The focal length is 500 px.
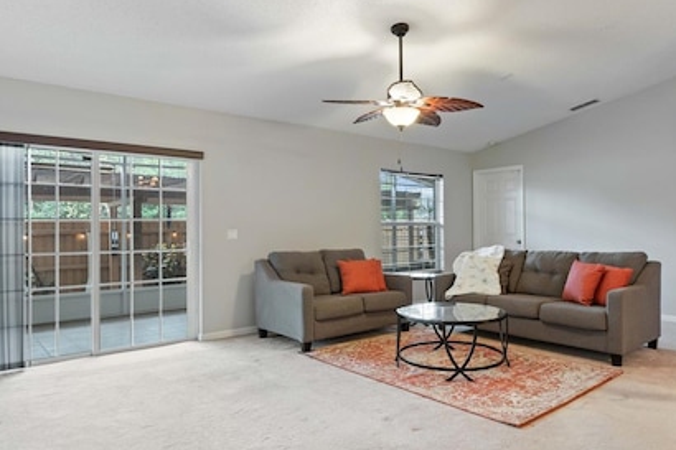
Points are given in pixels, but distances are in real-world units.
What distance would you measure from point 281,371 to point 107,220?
2.19 metres

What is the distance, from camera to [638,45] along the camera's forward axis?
438 centimetres

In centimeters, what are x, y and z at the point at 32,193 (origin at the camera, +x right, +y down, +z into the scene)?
(-254, -26, 441)

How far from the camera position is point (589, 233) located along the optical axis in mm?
6340

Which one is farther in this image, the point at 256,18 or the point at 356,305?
the point at 356,305

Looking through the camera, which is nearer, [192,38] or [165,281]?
[192,38]

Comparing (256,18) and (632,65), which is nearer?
(256,18)

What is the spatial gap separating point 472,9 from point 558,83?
2223 mm

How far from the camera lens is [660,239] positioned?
566 cm

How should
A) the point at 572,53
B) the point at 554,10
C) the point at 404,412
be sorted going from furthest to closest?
the point at 572,53
the point at 554,10
the point at 404,412

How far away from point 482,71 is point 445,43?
33.4 inches

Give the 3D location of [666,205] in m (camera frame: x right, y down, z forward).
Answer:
(3.95, -0.24, 5.60)

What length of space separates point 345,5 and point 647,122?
14.6 feet

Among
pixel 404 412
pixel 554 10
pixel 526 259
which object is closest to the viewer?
pixel 404 412

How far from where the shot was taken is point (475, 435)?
263 cm

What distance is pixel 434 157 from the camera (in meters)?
7.25

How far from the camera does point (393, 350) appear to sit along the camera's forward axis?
14.8ft

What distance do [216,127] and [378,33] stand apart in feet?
7.05

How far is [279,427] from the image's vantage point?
2890 mm

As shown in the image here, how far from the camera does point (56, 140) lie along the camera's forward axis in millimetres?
4370

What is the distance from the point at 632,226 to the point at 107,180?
19.5 feet

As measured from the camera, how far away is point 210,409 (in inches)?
127

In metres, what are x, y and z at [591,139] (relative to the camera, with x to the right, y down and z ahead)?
(3.39, -1.14, 6.32)
